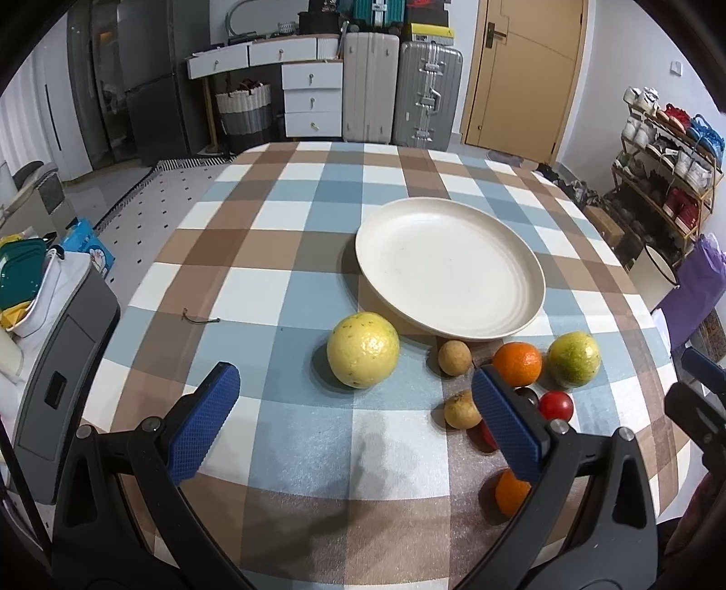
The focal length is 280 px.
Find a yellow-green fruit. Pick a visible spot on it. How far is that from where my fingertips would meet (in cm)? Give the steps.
Where the fingertips would meet: at (354, 357), depth ≈ 13.1 cm
Yellow-green fruit: at (364, 347), depth ≈ 16.5 cm
Ahead = object depth − fingertip depth = 16.5 − 13.1 = 3.4 cm
Right of the fingertips ≈ 0.6 cm
Down from the fingertips ≈ 0.3 cm
Total distance = √(ahead² + right² + down²) = √(3.4² + 0.6² + 0.3²) = 3.5 cm
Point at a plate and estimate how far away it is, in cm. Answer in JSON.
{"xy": [444, 263], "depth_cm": 28.0}
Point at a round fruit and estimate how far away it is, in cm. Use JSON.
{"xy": [517, 361], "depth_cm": 16.9}
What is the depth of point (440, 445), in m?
0.16
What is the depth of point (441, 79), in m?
1.27
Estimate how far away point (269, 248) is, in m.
0.29
